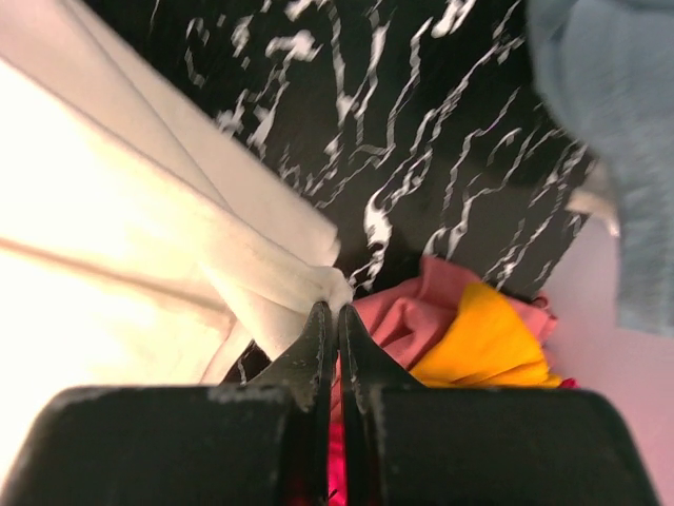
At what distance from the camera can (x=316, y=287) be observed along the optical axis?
0.487ft

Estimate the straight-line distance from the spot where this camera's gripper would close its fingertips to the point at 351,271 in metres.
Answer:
0.096

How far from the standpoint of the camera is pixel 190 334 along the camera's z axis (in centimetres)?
20.5

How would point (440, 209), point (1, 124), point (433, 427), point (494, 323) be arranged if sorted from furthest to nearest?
point (440, 209), point (494, 323), point (1, 124), point (433, 427)

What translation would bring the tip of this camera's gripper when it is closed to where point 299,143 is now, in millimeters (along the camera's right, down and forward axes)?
(-18, -74, 50)

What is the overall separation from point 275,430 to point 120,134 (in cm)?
14.4

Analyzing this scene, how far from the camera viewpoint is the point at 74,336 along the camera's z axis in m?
0.180

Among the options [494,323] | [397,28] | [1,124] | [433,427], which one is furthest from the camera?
[494,323]

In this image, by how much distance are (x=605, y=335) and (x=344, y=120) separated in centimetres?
29.1

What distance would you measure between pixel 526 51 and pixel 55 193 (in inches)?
9.76

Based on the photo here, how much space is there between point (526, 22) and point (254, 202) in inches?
7.10

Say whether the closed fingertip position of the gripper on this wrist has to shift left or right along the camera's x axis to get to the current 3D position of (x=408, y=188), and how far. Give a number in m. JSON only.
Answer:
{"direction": "right", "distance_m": 0.040}

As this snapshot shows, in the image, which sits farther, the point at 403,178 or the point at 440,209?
the point at 440,209

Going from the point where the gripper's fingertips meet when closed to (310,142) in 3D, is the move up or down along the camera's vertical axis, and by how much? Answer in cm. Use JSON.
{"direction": "up", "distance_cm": 7.5}

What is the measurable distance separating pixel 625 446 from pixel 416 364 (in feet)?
0.665

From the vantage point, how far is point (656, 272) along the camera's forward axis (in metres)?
0.193

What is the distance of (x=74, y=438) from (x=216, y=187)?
6.40 inches

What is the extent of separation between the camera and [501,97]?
24.0 cm

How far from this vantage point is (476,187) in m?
0.260

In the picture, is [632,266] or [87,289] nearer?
[87,289]

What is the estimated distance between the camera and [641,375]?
0.313 metres

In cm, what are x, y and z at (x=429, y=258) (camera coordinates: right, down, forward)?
(5.5, 0.1, 25.9)

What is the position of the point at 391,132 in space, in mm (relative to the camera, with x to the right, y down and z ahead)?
(26, -66, 218)

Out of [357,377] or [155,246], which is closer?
[357,377]

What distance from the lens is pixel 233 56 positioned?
17.1 centimetres

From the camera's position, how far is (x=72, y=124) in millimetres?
140

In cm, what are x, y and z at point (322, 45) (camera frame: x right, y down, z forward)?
(-0.8, -9.5, 18.5)
